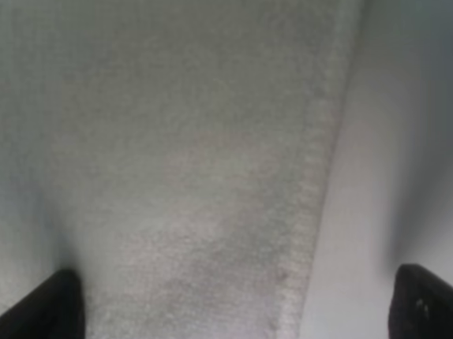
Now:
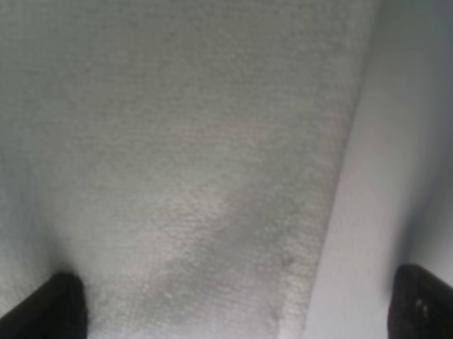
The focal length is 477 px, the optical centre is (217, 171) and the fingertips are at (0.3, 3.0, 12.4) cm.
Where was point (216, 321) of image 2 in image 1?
[218, 335]
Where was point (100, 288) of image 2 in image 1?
[105, 306]
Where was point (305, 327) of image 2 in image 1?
[300, 335]
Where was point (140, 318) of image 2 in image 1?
[143, 336]
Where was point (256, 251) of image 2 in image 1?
[252, 269]
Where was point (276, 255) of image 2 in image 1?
[271, 271]
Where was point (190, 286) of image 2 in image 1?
[190, 306]
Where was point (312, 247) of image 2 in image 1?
[303, 262]
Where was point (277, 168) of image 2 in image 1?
[268, 195]
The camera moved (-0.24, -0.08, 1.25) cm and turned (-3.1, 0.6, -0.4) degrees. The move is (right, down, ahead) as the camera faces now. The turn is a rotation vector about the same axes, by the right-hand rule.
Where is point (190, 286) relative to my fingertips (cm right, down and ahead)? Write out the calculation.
Match in image 1: (190, 306)
Lens distortion: small, but the parallax is too slight for a reliable depth
Depth by eye ≈ 11.6 cm
Right of the camera = (x − centre x) × depth ÷ focal length = (190 − 217) × 11.6 ÷ 477 = -0.7 cm
Down from the camera = (y − centre y) × depth ÷ focal length = (286 − 171) × 11.6 ÷ 477 = 2.8 cm
From the fingertips = (right, down, depth) − fingertips = (-0.7, 2.8, 11.6) − (0.3, 3.0, 12.4) = (-1.0, -0.2, -0.8) cm
Would the fingertips close on that exact spot? yes
